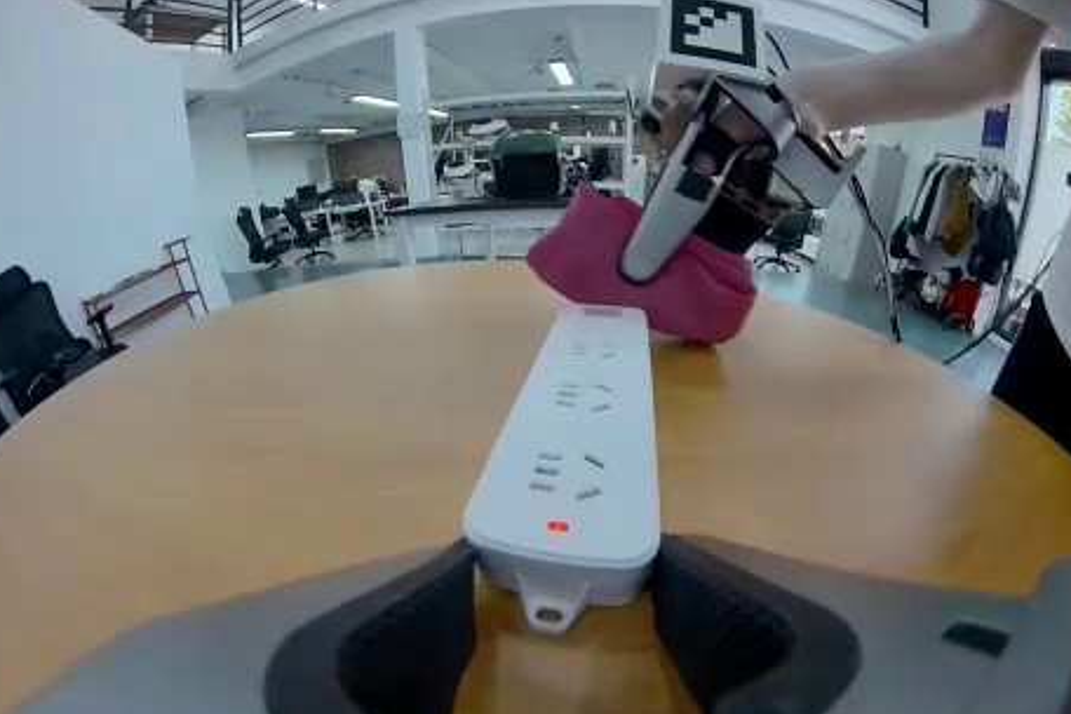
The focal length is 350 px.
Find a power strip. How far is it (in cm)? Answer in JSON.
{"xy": [562, 510], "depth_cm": 9.7}
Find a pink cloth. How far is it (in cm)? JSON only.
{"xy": [698, 297], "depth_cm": 21.5}
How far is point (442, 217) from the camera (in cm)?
133.2
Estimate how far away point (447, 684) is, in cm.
7.3
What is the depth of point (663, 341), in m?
0.263
